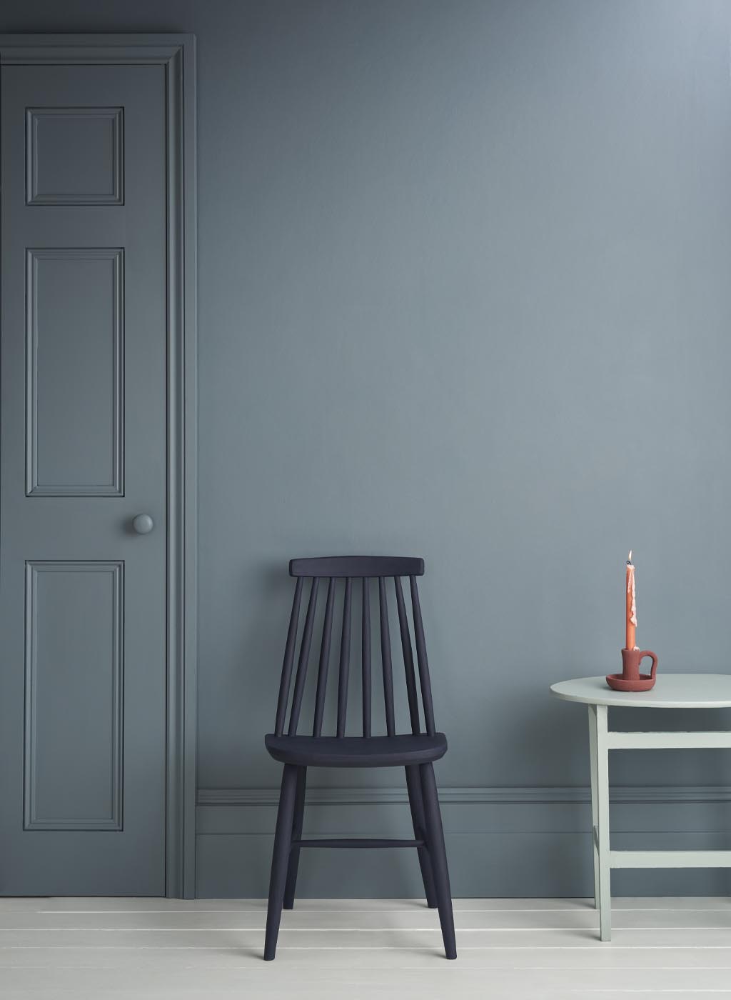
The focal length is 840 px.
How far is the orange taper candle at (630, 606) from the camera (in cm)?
210.0
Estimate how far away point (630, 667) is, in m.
2.05
